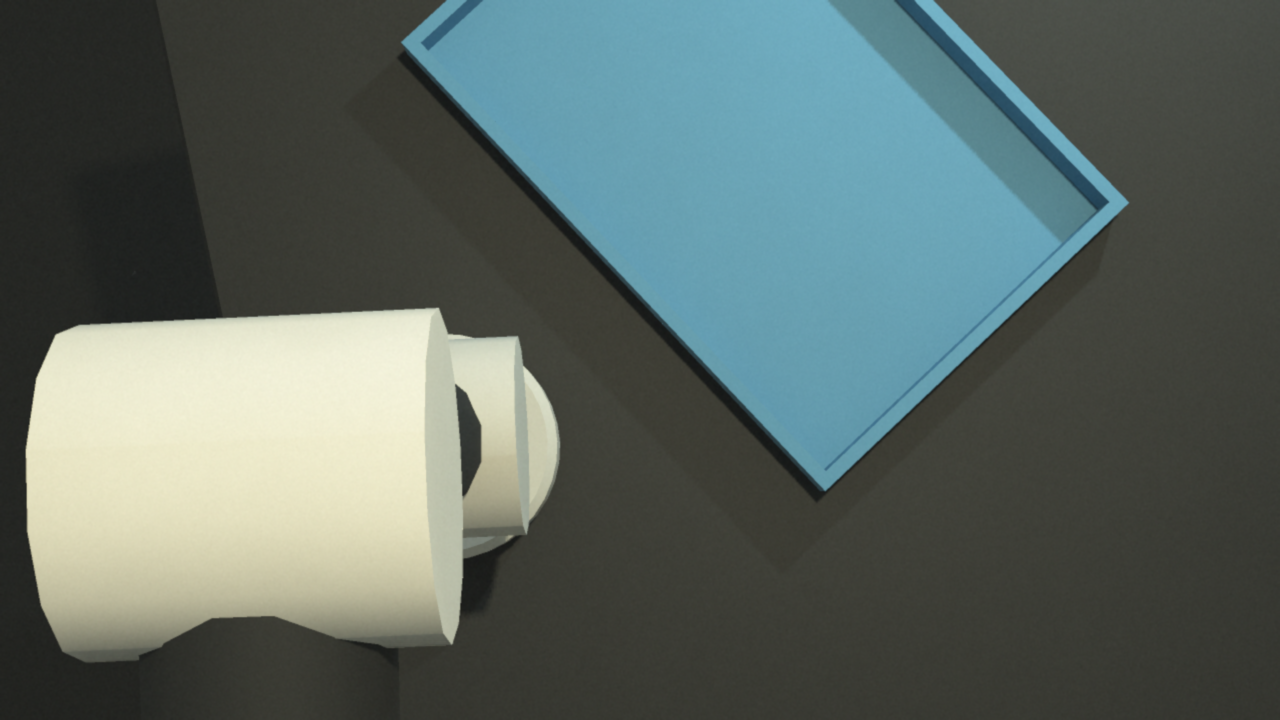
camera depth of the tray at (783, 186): 82.6 centimetres
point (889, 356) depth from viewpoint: 82.0 centimetres
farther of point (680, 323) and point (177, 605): point (680, 323)
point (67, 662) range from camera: 170.4 centimetres
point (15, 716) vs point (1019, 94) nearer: point (1019, 94)
